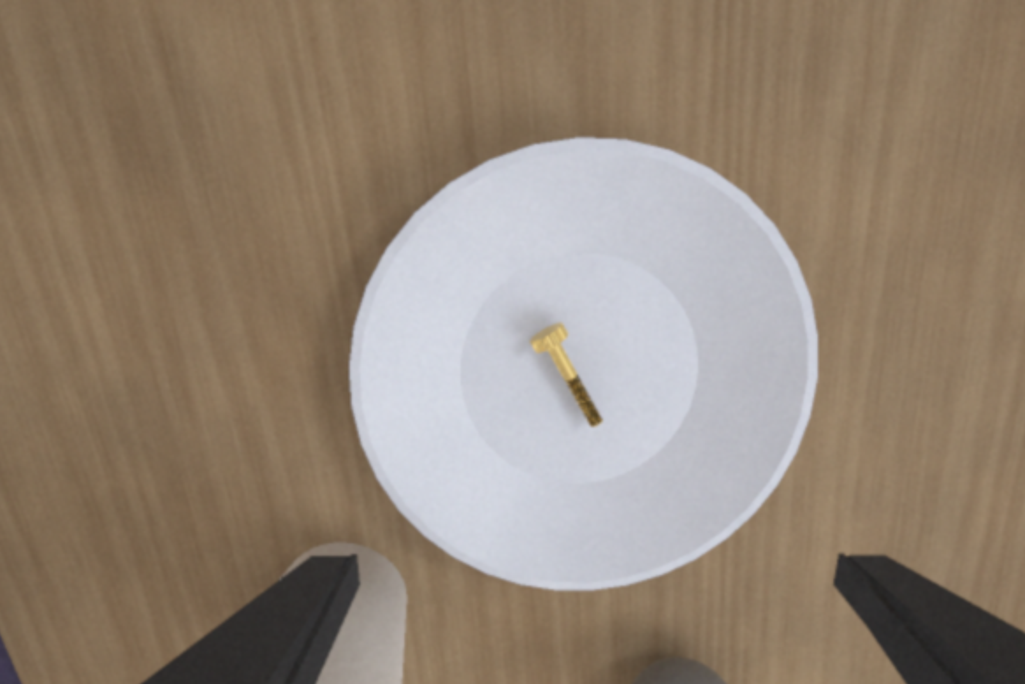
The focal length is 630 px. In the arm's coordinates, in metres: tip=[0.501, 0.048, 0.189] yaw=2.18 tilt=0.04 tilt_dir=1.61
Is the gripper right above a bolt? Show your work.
Bolt: at (567, 368)
Going straight down, the gripper lands at: (548, 359)
Offset right in the picture ≈ 0.004 m
Offset up in the picture ≈ -0.001 m
Picture right, in the arm's axes = (cos(yaw), sin(yaw)) = (cos(2.18), sin(2.18)) = (-0.572, 0.820)
Picture up, in the arm's axes = (-sin(yaw), cos(yaw)) = (-0.820, -0.572)
Move = offset right × picture right + offset up × picture up = 0.004 × (-0.572, 0.820) + (-0.001) × (-0.820, -0.572) = (-0.001, 0.004) m
Target = tip + move = (0.501, 0.048) + (-0.001, 0.004) = (0.500, 0.052) m
Length of the move = √((-0.001)² + 0.004²) = 0.004 m
Lined up (within 0.02 m)? 0.004 < 0.02, so yes
